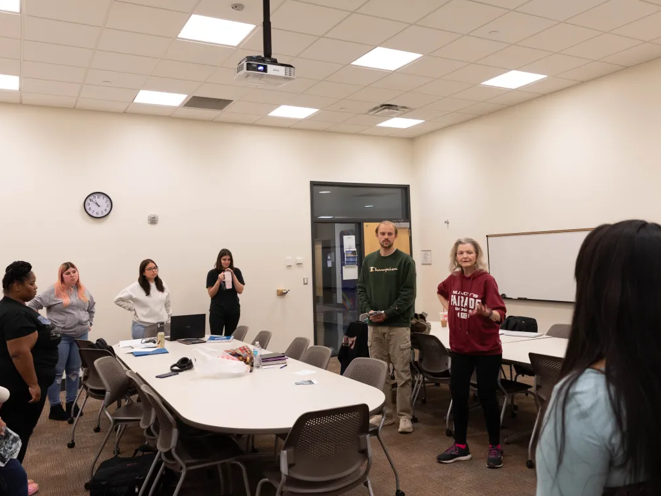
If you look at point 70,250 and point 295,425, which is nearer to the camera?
point 295,425

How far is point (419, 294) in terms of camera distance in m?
9.07

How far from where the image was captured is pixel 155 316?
6210mm

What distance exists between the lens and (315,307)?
8367 millimetres

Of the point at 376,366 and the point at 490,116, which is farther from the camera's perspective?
the point at 490,116

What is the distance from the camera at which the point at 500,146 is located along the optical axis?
7.50 m

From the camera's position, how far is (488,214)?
7711mm

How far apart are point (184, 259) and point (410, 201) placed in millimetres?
3842

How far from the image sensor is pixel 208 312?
7.61 metres

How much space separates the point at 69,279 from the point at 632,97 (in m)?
6.24

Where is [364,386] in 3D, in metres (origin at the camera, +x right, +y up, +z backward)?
(0.21, -0.86, -3.35)

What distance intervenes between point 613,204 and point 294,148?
14.8 feet

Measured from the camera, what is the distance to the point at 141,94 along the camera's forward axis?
257 inches

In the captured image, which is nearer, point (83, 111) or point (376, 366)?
point (376, 366)

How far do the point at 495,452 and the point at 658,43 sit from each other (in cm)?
420

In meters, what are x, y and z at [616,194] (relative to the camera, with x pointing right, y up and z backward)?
(3.22, 0.61, -5.99)

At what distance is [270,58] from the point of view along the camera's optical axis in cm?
395

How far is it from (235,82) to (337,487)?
4.74 meters

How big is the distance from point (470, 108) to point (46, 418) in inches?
246

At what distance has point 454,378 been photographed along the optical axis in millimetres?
3921

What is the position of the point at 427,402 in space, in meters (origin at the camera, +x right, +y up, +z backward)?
(1.03, -1.62, -5.68)

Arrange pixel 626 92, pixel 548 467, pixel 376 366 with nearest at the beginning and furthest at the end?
pixel 548 467 < pixel 376 366 < pixel 626 92

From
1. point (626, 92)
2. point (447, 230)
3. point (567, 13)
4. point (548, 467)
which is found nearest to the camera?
point (548, 467)
